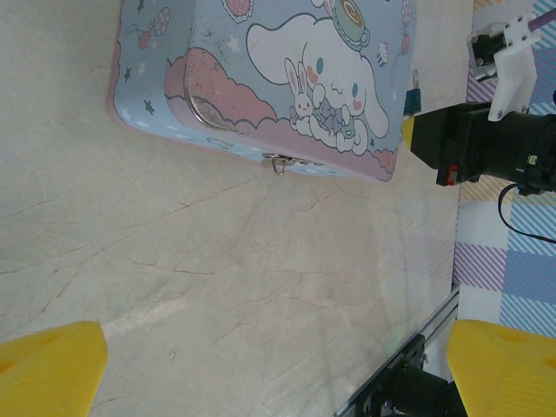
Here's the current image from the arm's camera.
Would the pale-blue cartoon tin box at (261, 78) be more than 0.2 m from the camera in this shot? No
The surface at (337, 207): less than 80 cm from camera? Yes
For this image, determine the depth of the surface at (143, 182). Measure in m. 0.186 m, roughly.
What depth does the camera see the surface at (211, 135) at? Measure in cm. It's roughly 13.3 cm from the lens.
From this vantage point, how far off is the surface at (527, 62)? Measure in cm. 27.5 cm.
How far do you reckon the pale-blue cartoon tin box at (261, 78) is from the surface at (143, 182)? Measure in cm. Close to 9.0 cm.
